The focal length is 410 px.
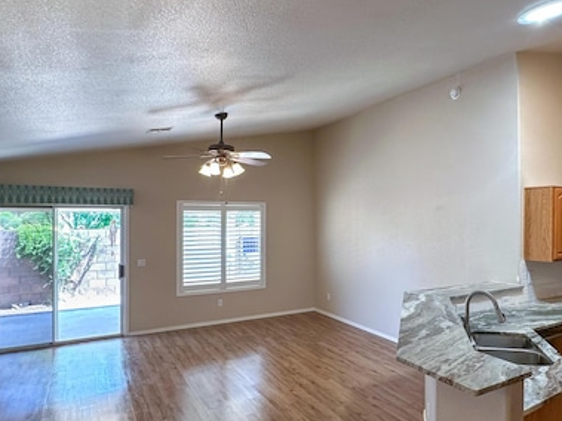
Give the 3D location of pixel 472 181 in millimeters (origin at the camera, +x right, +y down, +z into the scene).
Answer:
(2234, -331, 4498)

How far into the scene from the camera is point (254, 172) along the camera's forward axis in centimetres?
784

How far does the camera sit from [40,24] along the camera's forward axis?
6.90 ft

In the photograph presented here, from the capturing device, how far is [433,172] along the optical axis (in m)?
5.10

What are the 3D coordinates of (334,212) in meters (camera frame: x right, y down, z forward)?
(1.04, 0.07, 7.53)

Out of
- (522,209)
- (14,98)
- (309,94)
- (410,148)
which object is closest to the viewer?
(14,98)

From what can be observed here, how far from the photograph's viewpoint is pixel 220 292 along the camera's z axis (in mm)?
7507

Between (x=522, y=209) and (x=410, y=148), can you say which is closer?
(x=522, y=209)

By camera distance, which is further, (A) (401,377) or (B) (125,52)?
(A) (401,377)

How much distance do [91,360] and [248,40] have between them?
4736 mm

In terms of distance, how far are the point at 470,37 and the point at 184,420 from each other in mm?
4183

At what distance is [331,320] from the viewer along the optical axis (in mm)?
7223

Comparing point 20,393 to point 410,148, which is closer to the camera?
point 20,393

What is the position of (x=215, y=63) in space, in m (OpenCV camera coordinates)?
(-0.42, -1.01, 3.09)

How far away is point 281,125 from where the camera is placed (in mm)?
6789

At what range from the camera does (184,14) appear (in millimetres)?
2280

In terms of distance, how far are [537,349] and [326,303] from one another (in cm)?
567

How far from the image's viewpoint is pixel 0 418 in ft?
12.9

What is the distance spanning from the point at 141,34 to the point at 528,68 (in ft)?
12.2

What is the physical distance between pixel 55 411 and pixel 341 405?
2.72 metres

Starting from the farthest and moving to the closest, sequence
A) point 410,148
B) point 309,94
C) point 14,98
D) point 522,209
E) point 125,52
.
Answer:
1. point 410,148
2. point 309,94
3. point 522,209
4. point 14,98
5. point 125,52

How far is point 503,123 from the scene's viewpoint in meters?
4.14

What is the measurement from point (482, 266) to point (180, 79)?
11.7 feet
